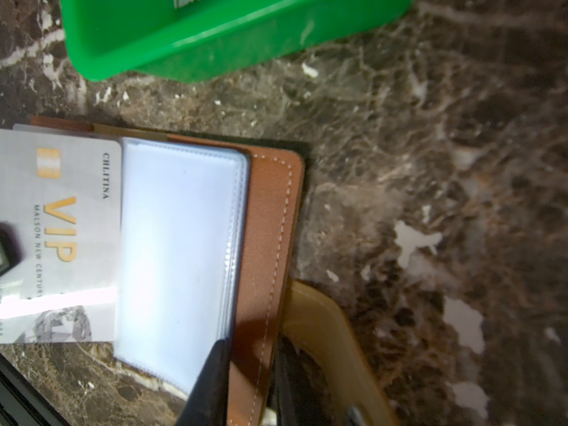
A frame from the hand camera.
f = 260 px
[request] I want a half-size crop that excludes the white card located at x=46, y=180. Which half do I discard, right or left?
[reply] left
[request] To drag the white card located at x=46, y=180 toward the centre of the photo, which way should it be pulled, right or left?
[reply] right
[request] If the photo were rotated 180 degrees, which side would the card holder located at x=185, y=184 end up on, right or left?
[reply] right
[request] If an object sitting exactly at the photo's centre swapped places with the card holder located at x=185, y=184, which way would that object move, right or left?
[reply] left
